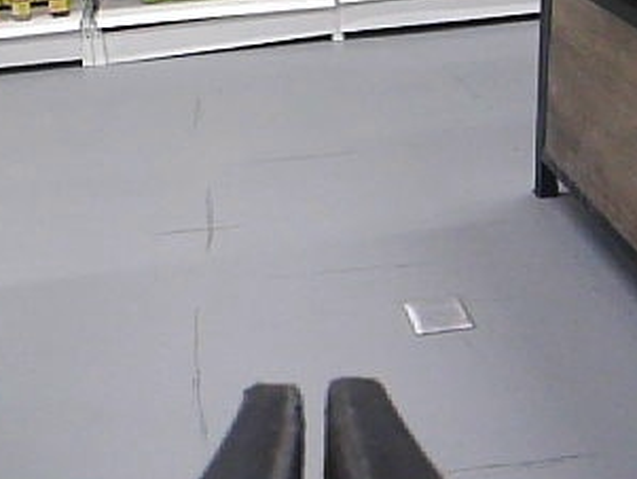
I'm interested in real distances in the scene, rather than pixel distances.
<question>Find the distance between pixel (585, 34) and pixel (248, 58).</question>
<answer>Approximately 1.95 m</answer>
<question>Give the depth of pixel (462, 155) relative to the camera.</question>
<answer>Approximately 2.82 m</answer>
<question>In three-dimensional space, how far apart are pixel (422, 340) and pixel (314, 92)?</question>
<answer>Approximately 1.61 m</answer>
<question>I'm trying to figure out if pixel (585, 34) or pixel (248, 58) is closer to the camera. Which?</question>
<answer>Pixel (585, 34)</answer>
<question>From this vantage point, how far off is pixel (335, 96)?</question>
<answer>Approximately 3.37 m</answer>
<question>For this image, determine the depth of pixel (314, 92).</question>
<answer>Approximately 3.43 m</answer>
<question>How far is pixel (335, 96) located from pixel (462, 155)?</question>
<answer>Approximately 0.69 m</answer>
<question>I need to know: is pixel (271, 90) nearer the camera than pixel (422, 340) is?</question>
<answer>No</answer>
